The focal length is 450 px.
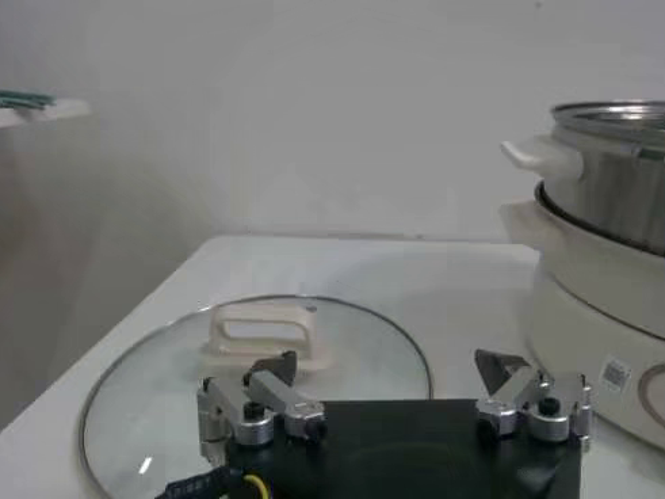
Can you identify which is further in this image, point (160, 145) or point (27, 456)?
point (160, 145)

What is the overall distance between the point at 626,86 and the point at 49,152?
85.1 cm

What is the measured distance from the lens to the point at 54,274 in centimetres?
81.1

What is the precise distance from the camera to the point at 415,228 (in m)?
0.68

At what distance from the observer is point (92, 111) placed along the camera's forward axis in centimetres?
68.9

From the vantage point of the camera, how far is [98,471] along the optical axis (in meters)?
0.31

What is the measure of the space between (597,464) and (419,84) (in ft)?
1.61

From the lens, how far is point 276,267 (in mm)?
604

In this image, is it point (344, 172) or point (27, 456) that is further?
point (344, 172)

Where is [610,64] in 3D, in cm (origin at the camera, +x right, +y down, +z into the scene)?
(36.5, -24.3, 55.7)

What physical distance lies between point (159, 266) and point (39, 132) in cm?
26.7

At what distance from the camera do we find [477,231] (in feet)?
2.18

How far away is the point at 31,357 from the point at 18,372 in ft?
0.18

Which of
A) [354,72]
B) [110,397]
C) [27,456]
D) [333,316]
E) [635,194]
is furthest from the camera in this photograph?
[354,72]

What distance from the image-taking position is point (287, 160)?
672mm

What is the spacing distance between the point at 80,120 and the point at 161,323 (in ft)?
1.31

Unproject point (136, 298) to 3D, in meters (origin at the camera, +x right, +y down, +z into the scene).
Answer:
(-0.343, 0.087, 0.805)

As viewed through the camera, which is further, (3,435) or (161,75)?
(161,75)

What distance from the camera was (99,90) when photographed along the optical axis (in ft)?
2.21

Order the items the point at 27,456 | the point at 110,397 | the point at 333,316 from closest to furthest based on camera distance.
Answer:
the point at 27,456
the point at 110,397
the point at 333,316

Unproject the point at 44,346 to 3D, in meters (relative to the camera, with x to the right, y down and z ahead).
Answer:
(-0.547, 0.184, 0.879)

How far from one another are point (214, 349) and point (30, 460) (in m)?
0.14

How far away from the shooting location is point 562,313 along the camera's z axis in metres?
0.33
